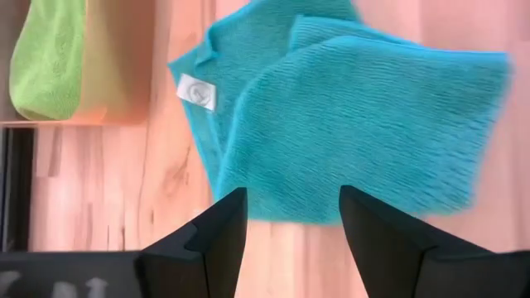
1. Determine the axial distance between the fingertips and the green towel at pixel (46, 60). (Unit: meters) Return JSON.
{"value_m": 0.138}
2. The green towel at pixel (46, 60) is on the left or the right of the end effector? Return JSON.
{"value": "left"}
